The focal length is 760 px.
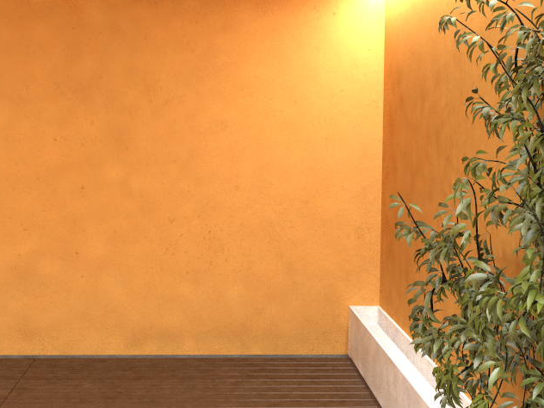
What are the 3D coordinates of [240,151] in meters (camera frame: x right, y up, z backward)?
(-0.25, 0.42, -6.10)

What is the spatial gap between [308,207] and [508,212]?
3436 millimetres

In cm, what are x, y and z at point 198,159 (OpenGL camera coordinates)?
(-59, 36, -608)

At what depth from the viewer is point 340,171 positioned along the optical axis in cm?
619

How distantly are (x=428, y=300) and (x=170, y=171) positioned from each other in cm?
313

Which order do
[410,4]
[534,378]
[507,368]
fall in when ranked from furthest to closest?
[410,4] → [507,368] → [534,378]

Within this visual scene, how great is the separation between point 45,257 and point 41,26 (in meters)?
1.84

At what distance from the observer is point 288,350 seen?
6297 mm

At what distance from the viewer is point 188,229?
20.1 feet

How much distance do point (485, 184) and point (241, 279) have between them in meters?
2.73

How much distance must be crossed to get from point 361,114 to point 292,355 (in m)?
2.03

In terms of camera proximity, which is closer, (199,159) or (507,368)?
(507,368)

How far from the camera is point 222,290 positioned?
6.20 m

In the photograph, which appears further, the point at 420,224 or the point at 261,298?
the point at 261,298

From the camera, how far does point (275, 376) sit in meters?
5.70

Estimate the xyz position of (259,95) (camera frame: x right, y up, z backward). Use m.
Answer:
(-0.10, 0.87, -6.07)

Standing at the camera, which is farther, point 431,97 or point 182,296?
point 182,296

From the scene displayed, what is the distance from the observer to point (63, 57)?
590 cm

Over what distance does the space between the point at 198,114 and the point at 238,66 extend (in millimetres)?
496

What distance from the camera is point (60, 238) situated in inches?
238

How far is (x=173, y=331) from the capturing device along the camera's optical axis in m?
6.20

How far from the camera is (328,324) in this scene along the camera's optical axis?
6.30 m

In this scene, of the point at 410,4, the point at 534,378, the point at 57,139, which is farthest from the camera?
the point at 57,139
